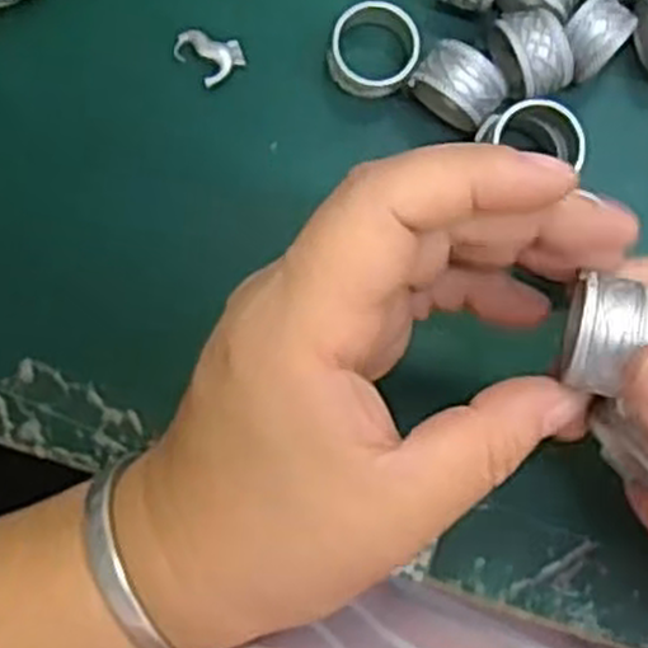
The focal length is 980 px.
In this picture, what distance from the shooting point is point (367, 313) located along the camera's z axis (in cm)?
20.0

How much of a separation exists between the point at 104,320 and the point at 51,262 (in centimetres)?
2.6

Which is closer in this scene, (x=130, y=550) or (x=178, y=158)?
(x=130, y=550)

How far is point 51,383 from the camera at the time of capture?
0.309 m

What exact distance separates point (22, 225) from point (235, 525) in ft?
0.488

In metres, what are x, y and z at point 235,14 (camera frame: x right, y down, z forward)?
(-0.029, -0.100, 0.308)

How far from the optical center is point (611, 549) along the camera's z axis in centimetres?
30.5

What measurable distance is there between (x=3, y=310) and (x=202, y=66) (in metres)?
0.098

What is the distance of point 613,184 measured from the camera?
12.11 inches

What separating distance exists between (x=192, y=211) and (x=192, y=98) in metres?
0.036

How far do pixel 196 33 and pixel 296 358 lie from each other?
0.149 m

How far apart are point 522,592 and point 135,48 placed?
207mm

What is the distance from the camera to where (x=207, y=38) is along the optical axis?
0.305 m

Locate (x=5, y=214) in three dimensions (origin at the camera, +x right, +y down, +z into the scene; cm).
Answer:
(-10.0, -3.5, 31.5)

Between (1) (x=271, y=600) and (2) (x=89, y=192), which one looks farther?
(2) (x=89, y=192)

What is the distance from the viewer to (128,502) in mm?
228

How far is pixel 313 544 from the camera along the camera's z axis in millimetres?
212

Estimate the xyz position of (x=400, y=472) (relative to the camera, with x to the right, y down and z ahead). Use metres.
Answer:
(0.017, 0.031, 0.213)

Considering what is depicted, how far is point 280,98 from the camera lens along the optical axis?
308 millimetres

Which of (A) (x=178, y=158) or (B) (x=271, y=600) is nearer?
(B) (x=271, y=600)

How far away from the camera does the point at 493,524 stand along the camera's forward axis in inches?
12.05
